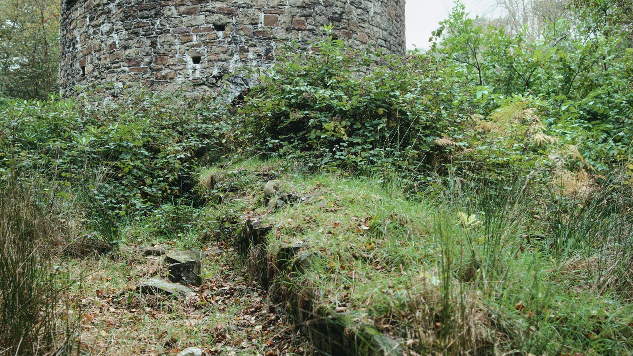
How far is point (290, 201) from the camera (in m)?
5.113
